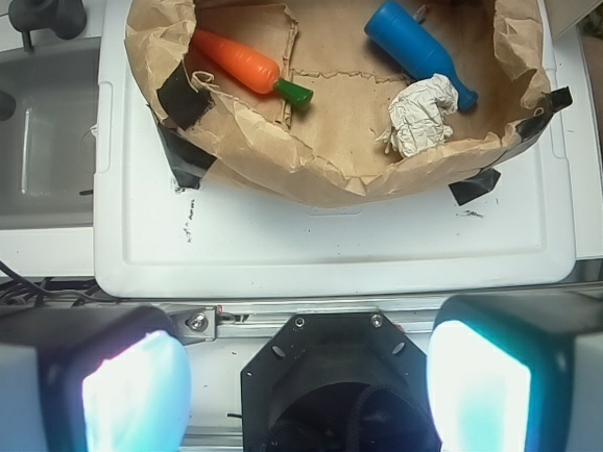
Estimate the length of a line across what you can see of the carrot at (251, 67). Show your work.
Real size ~ 2.7 cm
Endpoints: (241, 81), (261, 54)
Size in the image = sqrt((261 - 241)**2 + (81 - 54)**2) = 34 px
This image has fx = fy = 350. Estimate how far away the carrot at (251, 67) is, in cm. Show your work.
Distance = focal length * real size / size in the image = 350 * 2.7 / 34 = 27.8 cm
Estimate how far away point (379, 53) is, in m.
0.298
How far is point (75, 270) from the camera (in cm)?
30.8
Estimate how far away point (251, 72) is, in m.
0.271
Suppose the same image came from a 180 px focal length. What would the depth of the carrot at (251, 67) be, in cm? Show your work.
Distance = focal length * real size / size in the image = 180 * 2.7 / 34 = 14.3 cm
